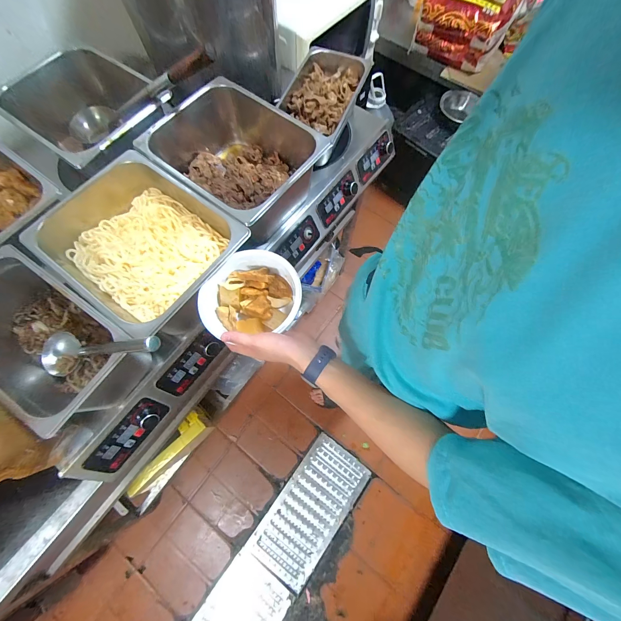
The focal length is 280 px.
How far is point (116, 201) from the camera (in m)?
0.482
